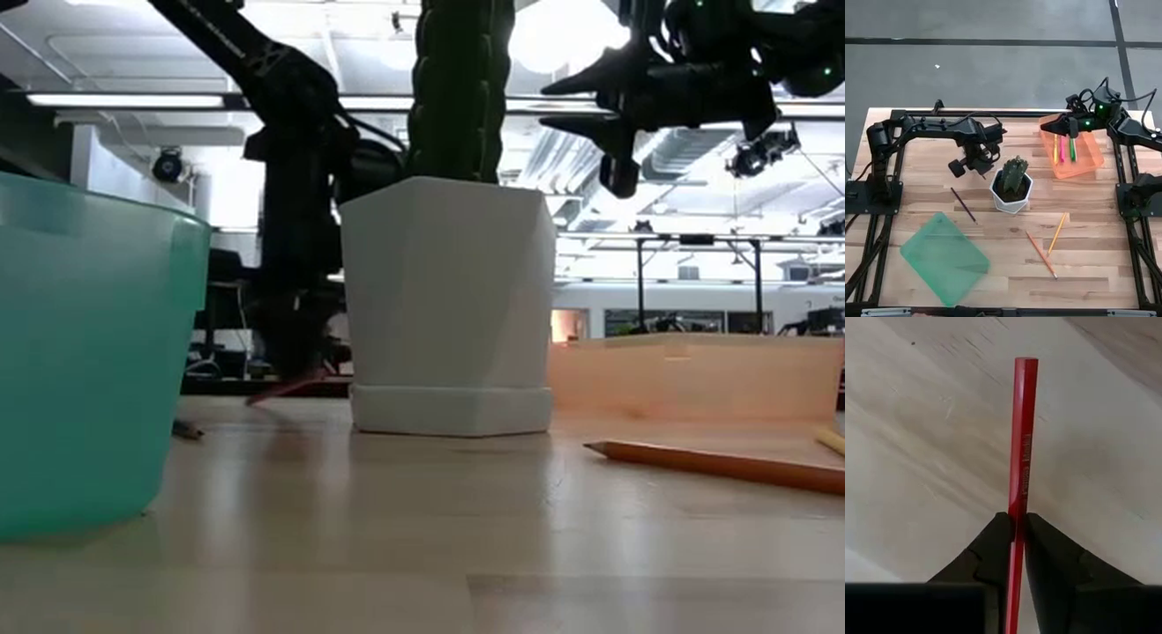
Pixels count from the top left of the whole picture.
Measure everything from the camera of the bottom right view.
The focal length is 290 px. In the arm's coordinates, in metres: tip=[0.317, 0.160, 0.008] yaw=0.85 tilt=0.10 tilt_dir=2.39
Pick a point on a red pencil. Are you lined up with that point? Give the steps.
Red pencil: at (1019, 449)
Going straight down, the gripper lands at: (1018, 508)
Error right in the image ≈ -0.002 m
Error up in the image ≈ 0.031 m
Image right, in the arm's axes = (cos(yaw), sin(yaw)) = (cos(0.85), sin(0.85)) = (0.660, 0.751)
Image up, in the arm's axes = (-sin(yaw), cos(yaw)) = (-0.751, 0.660)
Move = error right × image right + error up × image up = -0.002 × (0.660, 0.751) + 0.031 × (-0.751, 0.660) = (-0.025, 0.019) m
New position = tip + move = (0.317, 0.160) + (-0.025, 0.019) = (0.292, 0.179) m
Distance to move = √((-0.025)² + 0.019²) = 0.031 m
Lined up (within 0.02 m)? 0.031 ≥ 0.02, so no
